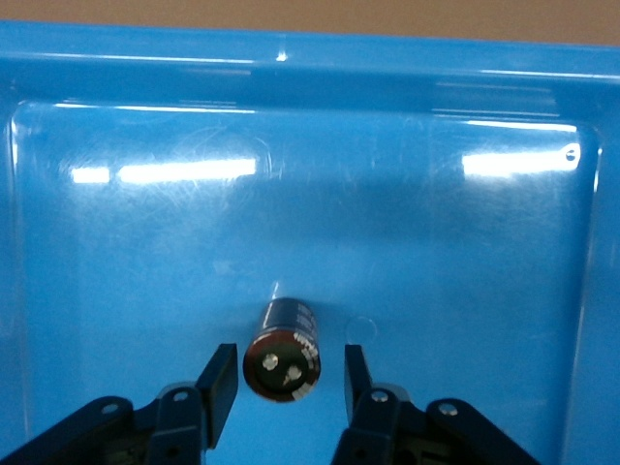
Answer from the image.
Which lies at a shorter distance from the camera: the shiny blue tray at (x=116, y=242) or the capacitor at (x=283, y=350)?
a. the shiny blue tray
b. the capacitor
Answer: b
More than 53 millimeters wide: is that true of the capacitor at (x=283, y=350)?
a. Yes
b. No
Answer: b
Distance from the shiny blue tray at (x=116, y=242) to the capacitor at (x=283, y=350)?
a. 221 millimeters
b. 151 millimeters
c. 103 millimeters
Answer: c
